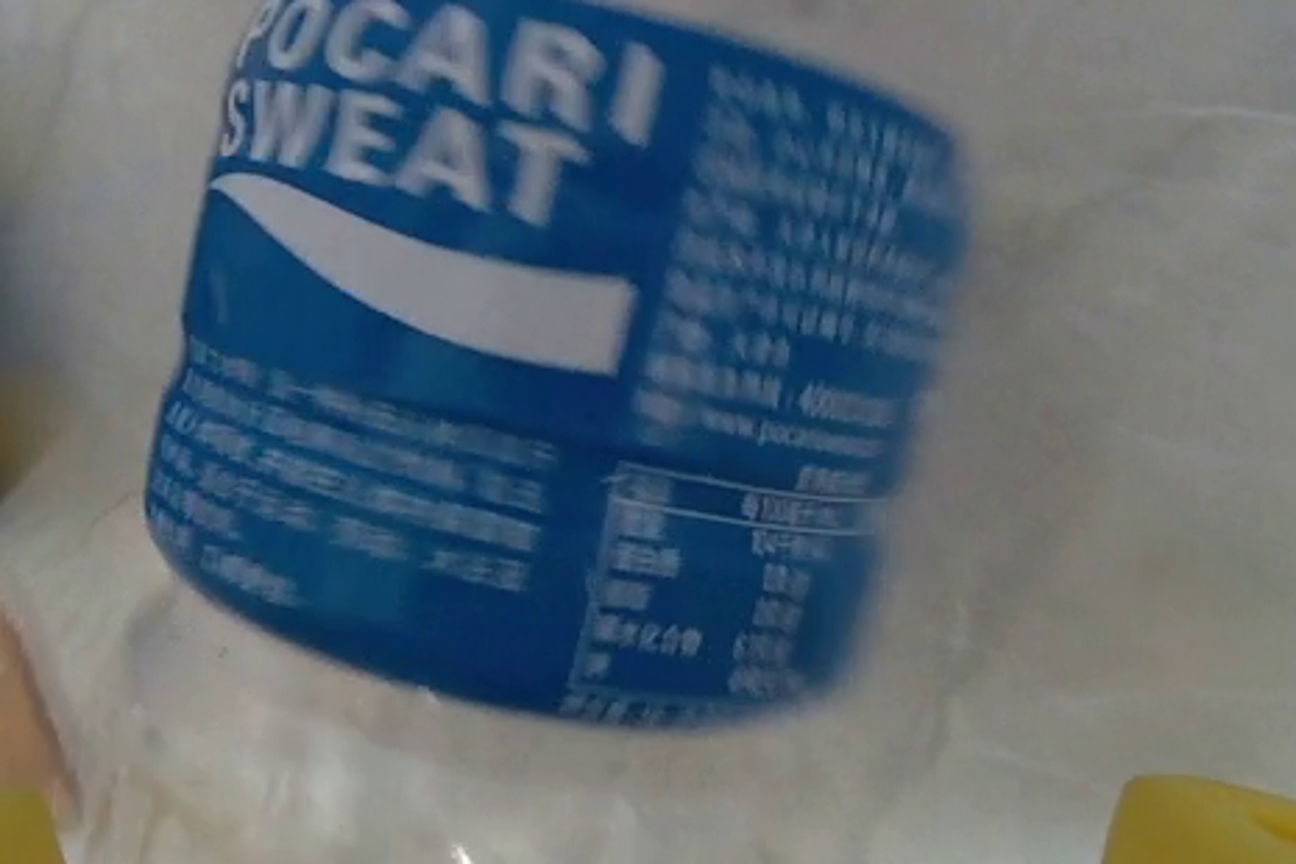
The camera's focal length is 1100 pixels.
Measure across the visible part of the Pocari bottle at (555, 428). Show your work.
Actual size ≈ 5.8 cm
Edge pixels: (166, 395), (904, 458)
Size in the image = √((904 − 166)² + (458 − 395)²) = 741 px
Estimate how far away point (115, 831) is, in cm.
16.1
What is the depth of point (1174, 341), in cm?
11.4
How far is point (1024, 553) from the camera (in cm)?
12.0
